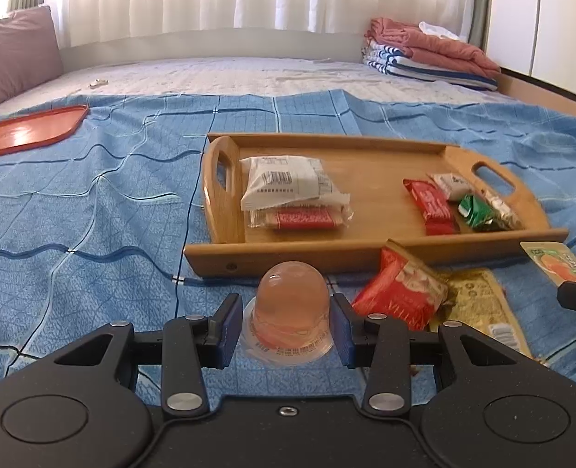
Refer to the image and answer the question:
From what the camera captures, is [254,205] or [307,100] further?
[307,100]

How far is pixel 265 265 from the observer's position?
9.36 inches

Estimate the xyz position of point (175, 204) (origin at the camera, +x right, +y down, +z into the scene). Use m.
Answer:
(-0.103, -0.026, 0.304)

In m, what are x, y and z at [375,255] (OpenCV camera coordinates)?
(0.065, 0.016, 0.248)

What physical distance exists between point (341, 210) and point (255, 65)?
1.11m

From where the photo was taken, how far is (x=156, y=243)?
0.867 ft

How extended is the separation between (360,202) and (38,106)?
2.561ft

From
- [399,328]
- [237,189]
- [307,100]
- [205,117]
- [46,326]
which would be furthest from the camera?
[307,100]

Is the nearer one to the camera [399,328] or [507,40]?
[399,328]

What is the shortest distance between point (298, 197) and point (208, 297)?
0.12 m

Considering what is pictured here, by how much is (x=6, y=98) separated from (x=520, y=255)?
1.53 m

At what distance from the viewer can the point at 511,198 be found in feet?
1.13

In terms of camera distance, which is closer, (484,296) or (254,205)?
(484,296)

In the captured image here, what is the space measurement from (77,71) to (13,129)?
994 mm

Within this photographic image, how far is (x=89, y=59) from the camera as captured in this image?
1.32 meters

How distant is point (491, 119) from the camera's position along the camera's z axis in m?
0.73

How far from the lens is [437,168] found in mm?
431

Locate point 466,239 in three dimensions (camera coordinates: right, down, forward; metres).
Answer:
(0.146, 0.006, 0.256)

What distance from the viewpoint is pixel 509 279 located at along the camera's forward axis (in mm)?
253

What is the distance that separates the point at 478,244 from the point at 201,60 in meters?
1.46

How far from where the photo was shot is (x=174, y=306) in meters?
0.20

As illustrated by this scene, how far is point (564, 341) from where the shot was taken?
0.622ft

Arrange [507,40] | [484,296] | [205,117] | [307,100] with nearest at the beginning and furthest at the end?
[484,296] → [205,117] → [307,100] → [507,40]
